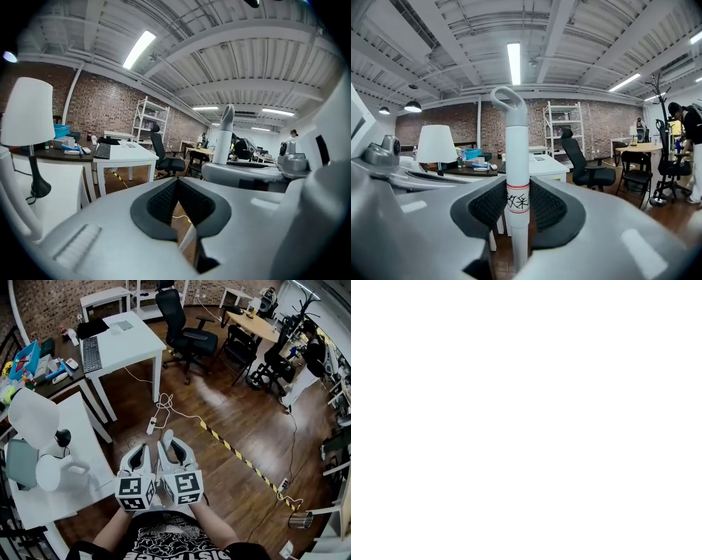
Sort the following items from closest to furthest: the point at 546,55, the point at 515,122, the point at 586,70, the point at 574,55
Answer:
the point at 515,122 < the point at 546,55 < the point at 574,55 < the point at 586,70

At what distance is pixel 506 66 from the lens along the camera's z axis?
82.88 inches

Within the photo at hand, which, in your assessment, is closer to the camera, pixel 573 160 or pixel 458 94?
pixel 573 160

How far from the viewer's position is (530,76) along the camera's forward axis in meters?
2.634

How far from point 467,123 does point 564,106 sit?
310.6 cm

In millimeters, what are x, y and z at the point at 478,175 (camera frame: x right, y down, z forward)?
(-404, 317, 753)

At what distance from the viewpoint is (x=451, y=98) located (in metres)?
2.631

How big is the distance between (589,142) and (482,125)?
3.805 m

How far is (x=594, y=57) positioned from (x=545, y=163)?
2.945 meters

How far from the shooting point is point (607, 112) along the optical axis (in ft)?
10.788

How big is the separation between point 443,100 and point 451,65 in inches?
60.86

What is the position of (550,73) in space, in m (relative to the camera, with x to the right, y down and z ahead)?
(0.773, -2.034, 2.493)

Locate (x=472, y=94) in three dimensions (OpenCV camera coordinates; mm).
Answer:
(-1840, -1549, 2745)

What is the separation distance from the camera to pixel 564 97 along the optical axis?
310.0 cm

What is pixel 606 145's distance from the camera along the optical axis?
3293 mm

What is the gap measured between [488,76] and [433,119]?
2751 mm

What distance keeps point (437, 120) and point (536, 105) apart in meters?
3.743

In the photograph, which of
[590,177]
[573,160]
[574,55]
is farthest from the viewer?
[574,55]

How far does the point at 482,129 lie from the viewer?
2927mm

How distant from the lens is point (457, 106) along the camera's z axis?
2.824 meters

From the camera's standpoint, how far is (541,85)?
253.5 centimetres

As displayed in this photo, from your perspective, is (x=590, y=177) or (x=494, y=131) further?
(x=494, y=131)
